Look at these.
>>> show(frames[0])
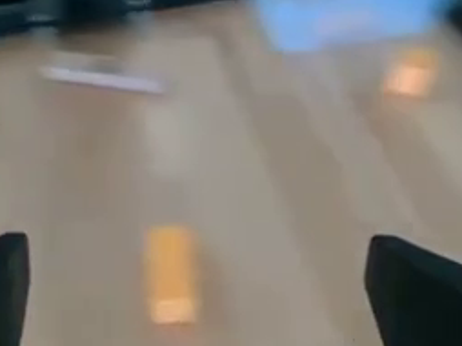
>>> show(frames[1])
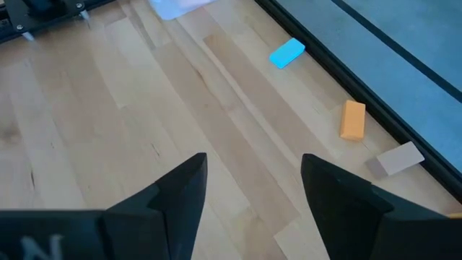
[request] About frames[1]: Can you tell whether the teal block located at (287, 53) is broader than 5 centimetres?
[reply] No
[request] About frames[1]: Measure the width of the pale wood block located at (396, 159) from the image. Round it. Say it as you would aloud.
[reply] Three centimetres
